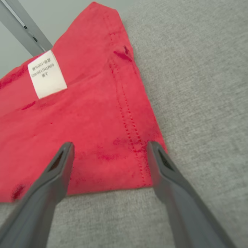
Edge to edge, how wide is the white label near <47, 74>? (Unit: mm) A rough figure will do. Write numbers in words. twenty-seven millimetres
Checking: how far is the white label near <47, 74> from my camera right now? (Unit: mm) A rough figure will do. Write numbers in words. one hundred fifty-five millimetres
